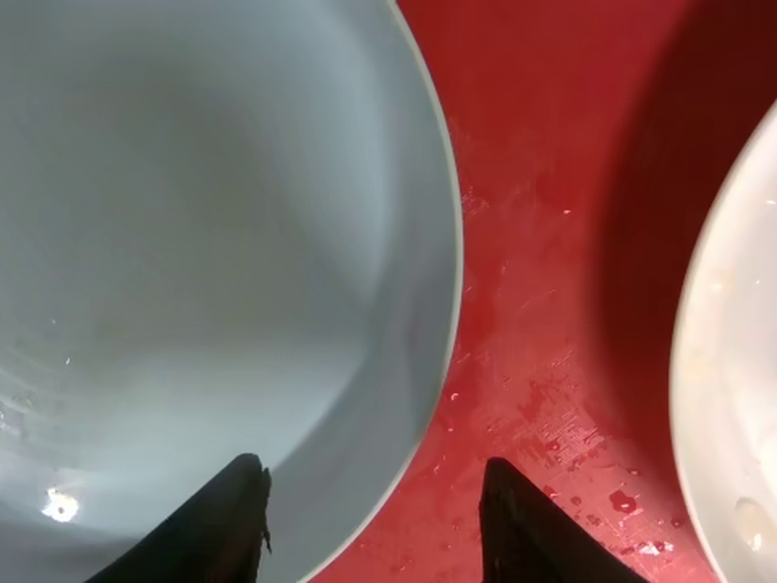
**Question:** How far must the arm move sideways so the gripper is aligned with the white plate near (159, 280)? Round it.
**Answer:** Roughly 5 centimeters to the left for the white plate near (159, 280).

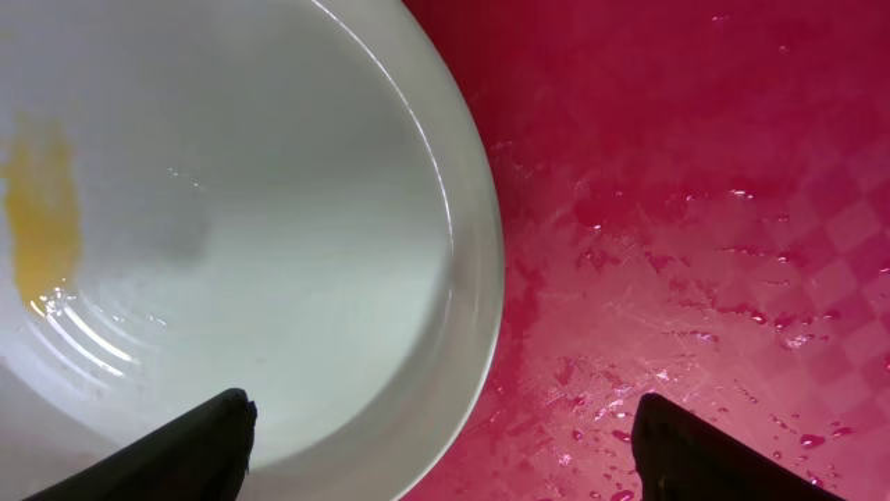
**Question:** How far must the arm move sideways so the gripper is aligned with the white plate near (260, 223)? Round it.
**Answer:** Roughly 5 centimeters to the left for the white plate near (260, 223).

